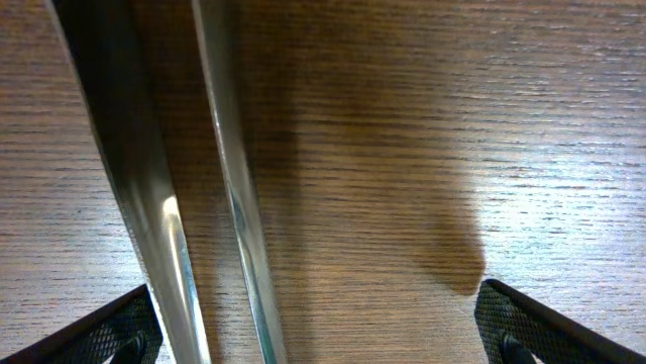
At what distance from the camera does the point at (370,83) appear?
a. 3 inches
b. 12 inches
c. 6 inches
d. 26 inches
a
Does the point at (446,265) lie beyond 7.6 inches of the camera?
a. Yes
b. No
b
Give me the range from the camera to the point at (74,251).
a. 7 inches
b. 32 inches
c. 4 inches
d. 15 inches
c
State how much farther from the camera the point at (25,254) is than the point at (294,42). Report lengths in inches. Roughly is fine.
1 inch
